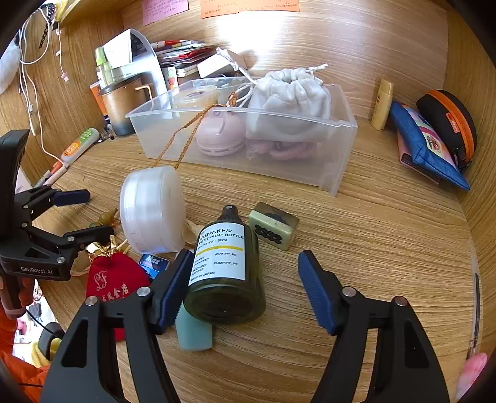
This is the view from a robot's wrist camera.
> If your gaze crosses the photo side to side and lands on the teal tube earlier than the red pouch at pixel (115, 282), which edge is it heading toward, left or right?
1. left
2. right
1. left
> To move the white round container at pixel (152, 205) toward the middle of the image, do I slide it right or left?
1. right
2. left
1. right
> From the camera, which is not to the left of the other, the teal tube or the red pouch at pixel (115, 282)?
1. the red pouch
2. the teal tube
2. the teal tube
